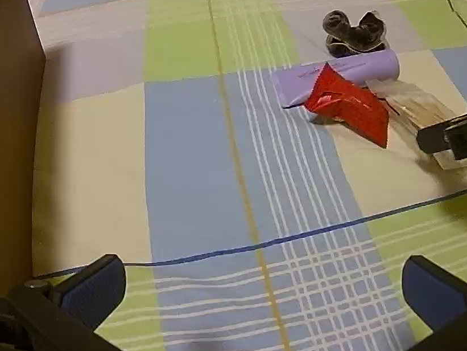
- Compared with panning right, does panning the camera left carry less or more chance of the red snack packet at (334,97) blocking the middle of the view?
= less
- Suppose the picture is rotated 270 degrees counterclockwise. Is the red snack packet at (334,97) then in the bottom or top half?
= bottom
